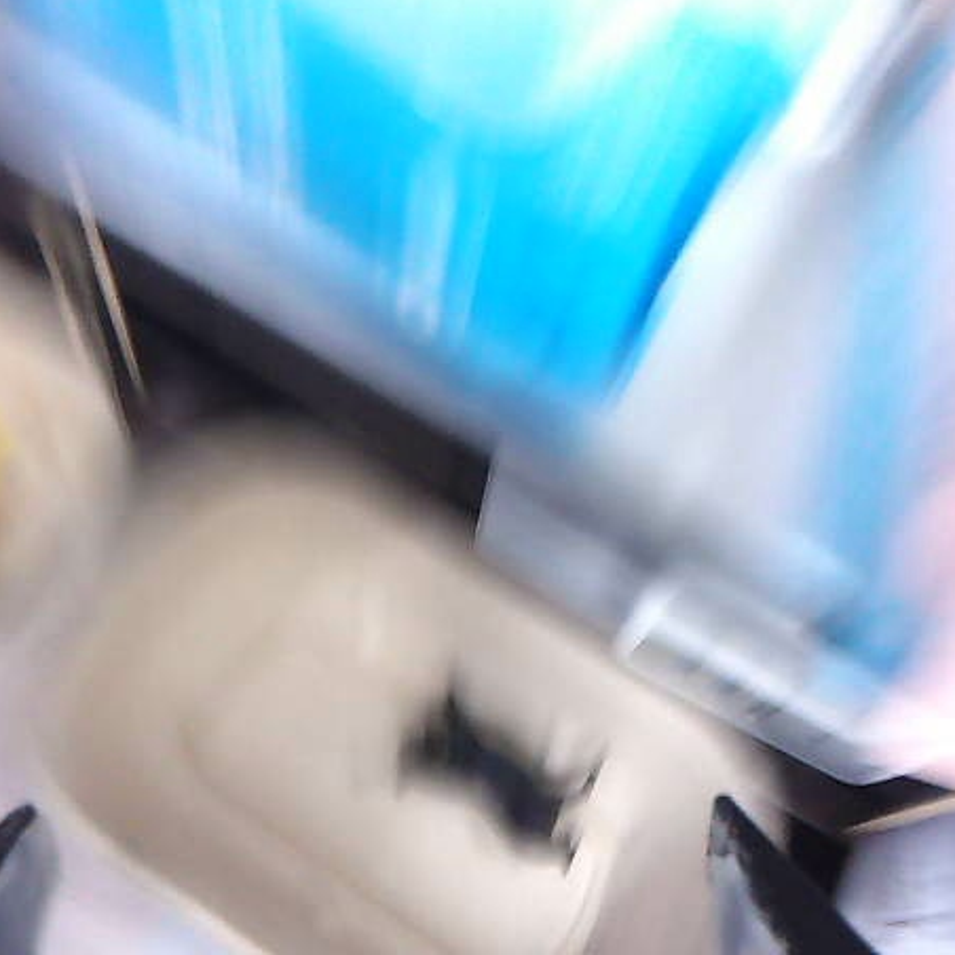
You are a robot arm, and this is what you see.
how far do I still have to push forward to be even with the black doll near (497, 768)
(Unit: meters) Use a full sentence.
To be level with the black doll near (497, 768), the gripper must still advance 0.131 meters.
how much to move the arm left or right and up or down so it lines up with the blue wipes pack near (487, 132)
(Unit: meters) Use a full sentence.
To aim the arm at the blue wipes pack near (487, 132), jog it 0.008 meters right and 0.036 meters up.
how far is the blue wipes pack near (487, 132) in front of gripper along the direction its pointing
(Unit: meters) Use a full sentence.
To be level with the blue wipes pack near (487, 132), the gripper must still advance 0.130 meters.
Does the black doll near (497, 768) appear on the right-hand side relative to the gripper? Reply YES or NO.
YES
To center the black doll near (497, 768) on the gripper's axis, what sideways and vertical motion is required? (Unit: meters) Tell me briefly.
Move 0.012 meters right and 0.149 meters down.
